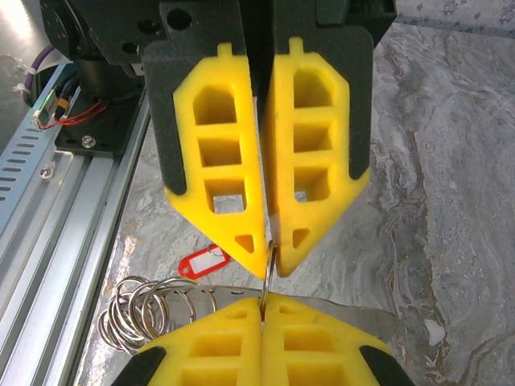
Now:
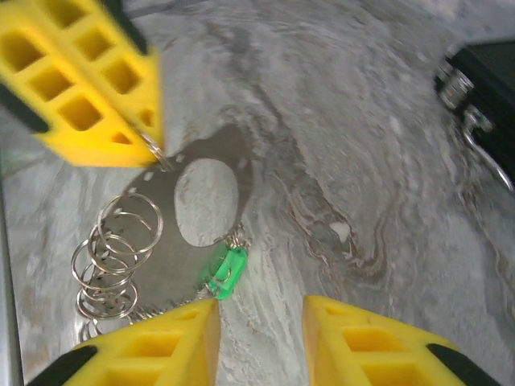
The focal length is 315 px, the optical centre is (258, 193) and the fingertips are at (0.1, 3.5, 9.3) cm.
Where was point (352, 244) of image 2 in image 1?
[440, 354]
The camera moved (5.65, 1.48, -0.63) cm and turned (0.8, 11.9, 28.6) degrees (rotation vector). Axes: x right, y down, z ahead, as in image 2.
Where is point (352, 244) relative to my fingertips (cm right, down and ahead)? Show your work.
Match in image 1: (440, 354)
Lens distortion: small
Corrected for the turn = (440, 354) rotated by (-0.8, -11.9, -28.6) degrees = (412, 261)
Shift in x = 412 − 352 = 60 px
Pixels from centre = 412 − 258 = 154 px
Depth = (focal length × move right − pixels from centre × move ahead) ÷ shift = (315 × 5.65 − 154 × (-0.63)) ÷ 60 = (1779.75 − (-97.02)) ÷ 60 = 1876.77 ÷ 60 = 31.3 cm
Right of the camera = (x − centre x) × depth ÷ focal length = (352 − 258) × 31.3 ÷ 315 = 9.3 cm
Down from the camera = (y − centre y) × depth ÷ focal length = (244 − 193) × 31.3 ÷ 315 = 5.1 cm
From the fingertips = (right, down, depth) − fingertips = (9.3, 5.1, 31.3) − (0.1, 3.5, 9.3) = (9.2, 1.6, 22.0) cm
Between the fingers? no
